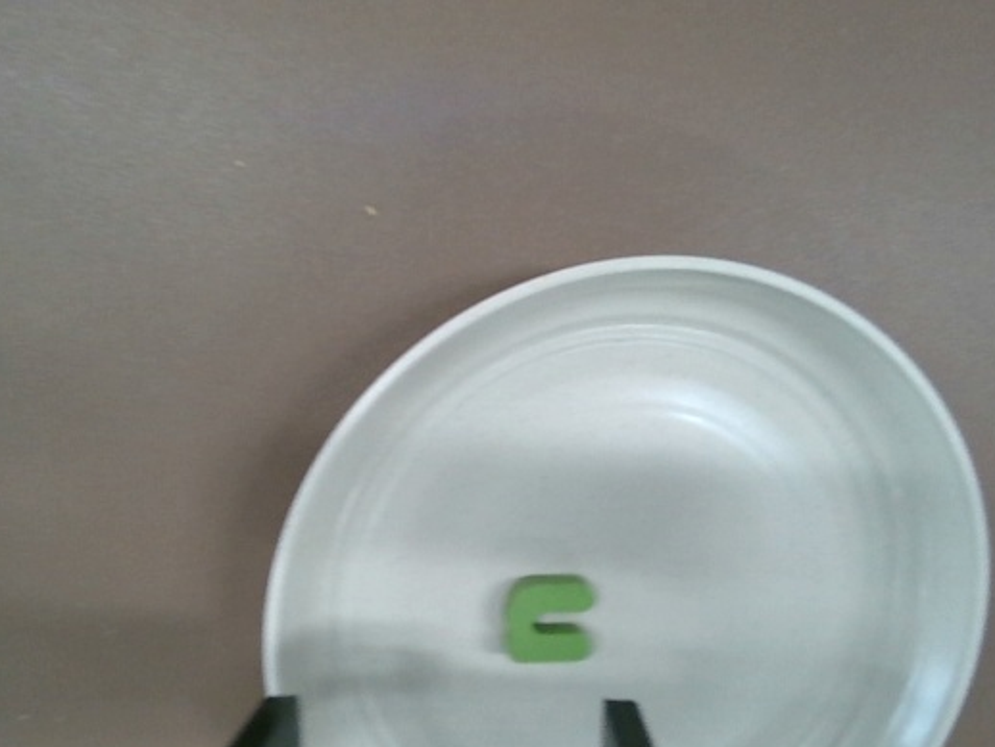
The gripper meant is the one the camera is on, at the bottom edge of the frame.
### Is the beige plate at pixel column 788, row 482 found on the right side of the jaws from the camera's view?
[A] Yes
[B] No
[A] Yes

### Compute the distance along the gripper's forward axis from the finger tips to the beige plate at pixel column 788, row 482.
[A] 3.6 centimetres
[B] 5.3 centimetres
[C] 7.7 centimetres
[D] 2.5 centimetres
[B] 5.3 centimetres

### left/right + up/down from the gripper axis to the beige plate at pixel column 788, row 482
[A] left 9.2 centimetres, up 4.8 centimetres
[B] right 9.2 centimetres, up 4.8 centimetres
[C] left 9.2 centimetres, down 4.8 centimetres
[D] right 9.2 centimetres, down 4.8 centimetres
[B] right 9.2 centimetres, up 4.8 centimetres

